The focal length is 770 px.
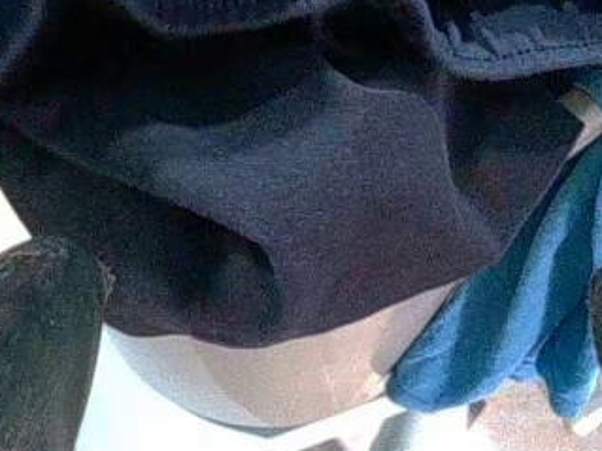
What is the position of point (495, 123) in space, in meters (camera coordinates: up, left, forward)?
(0.026, -0.050, 0.201)

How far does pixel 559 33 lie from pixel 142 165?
0.102 metres

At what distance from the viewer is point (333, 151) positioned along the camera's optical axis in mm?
163

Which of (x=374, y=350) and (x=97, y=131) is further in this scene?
(x=374, y=350)

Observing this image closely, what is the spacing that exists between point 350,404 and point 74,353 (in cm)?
38.4

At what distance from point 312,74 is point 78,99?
50 mm

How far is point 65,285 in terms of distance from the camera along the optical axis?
89mm

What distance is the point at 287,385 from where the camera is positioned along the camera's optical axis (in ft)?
1.317

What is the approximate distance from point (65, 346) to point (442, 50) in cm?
11.7

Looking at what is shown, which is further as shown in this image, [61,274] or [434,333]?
[434,333]

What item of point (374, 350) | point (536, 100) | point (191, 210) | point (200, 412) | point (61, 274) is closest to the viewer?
point (61, 274)

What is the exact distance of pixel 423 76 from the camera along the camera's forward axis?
0.580ft

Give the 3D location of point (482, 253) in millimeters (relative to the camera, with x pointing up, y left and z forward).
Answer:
(-8, -48, 205)

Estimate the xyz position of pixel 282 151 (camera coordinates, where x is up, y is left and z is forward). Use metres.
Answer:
(0.015, 0.004, 0.161)

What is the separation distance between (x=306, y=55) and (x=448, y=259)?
6.9 cm

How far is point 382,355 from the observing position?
0.398 metres

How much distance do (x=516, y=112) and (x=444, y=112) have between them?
2.6cm

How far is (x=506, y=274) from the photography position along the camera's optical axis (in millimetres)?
331

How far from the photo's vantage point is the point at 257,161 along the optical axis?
0.522 ft

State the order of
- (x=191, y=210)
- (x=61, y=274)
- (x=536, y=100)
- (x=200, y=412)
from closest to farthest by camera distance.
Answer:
1. (x=61, y=274)
2. (x=191, y=210)
3. (x=536, y=100)
4. (x=200, y=412)

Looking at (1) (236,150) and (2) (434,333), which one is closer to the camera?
(1) (236,150)

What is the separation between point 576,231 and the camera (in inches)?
10.91

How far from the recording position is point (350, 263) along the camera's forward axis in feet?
0.585
